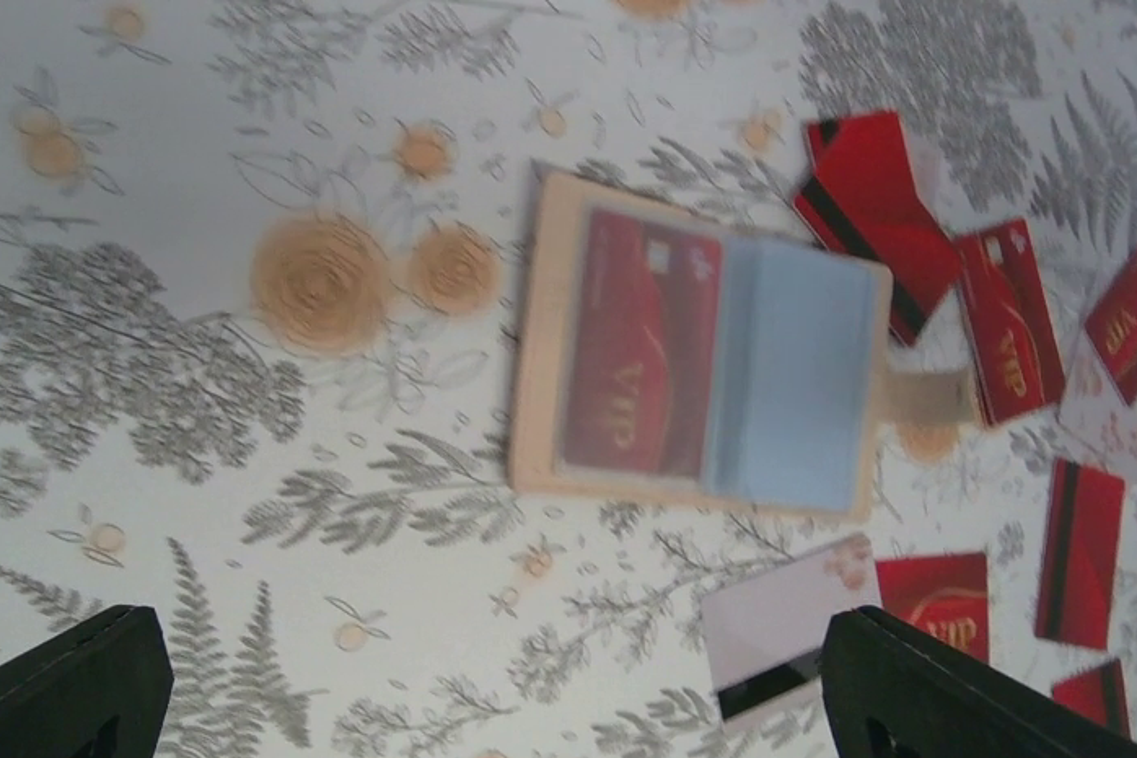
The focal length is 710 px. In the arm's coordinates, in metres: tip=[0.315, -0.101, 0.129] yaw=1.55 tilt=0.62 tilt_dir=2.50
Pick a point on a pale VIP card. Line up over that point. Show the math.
Pale VIP card: pixel (1097, 416)
Going straight down, the gripper lands at: (338, 530)
Error right in the picture ≈ 0.367 m
Error up in the picture ≈ 0.032 m
Picture right, in the arm's axes = (cos(yaw), sin(yaw)) = (cos(1.55), sin(1.55)) = (0.021, 1.000)
Picture up, in the arm's axes = (-sin(yaw), cos(yaw)) = (-1.000, 0.021)
Move = error right × picture right + error up × picture up = 0.367 × (0.021, 1.000) + 0.032 × (-1.000, 0.021) = (-0.024, 0.368) m
Goal = tip + move = (0.315, -0.101) + (-0.024, 0.368) = (0.291, 0.267) m
Length of the move = √((-0.024)² + 0.368²) = 0.369 m
Lined up before the move (within 0.02 m)? 0.369 ≥ 0.02, so no
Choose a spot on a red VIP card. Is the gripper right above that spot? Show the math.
Red VIP card: pixel (1000, 277)
Going straight down, the gripper lands at: (338, 530)
Error right in the picture ≈ 0.299 m
Error up in the picture ≈ 0.095 m
Picture right, in the arm's axes = (cos(yaw), sin(yaw)) = (cos(1.55), sin(1.55)) = (0.021, 1.000)
Picture up, in the arm's axes = (-sin(yaw), cos(yaw)) = (-1.000, 0.021)
Move = error right × picture right + error up × picture up = 0.299 × (0.021, 1.000) + 0.095 × (-1.000, 0.021) = (-0.089, 0.301) m
Goal = tip + move = (0.315, -0.101) + (-0.089, 0.301) = (0.226, 0.200) m
Length of the move = √((-0.089)² + 0.301²) = 0.314 m
Lined up (within 0.02 m)? 0.314 ≥ 0.02, so no
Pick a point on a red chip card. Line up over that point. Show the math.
Red chip card: pixel (1129, 317)
Going straight down, the gripper lands at: (338, 530)
Error right in the picture ≈ 0.398 m
Error up in the picture ≈ 0.082 m
Picture right, in the arm's axes = (cos(yaw), sin(yaw)) = (cos(1.55), sin(1.55)) = (0.021, 1.000)
Picture up, in the arm's axes = (-sin(yaw), cos(yaw)) = (-1.000, 0.021)
Move = error right × picture right + error up × picture up = 0.398 × (0.021, 1.000) + 0.082 × (-1.000, 0.021) = (-0.074, 0.400) m
Goal = tip + move = (0.315, -0.101) + (-0.074, 0.400) = (0.241, 0.299) m
Length of the move = √((-0.074)² + 0.400²) = 0.407 m
Lined up before the move (within 0.02 m)? 0.407 ≥ 0.02, so no
